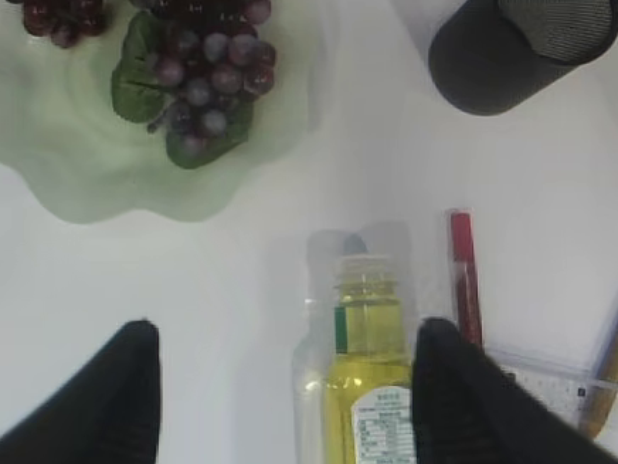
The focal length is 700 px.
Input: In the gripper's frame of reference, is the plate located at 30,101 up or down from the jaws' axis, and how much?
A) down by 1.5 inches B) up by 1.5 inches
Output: A
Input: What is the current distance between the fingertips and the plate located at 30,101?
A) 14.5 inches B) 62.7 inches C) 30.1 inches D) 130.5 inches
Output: A
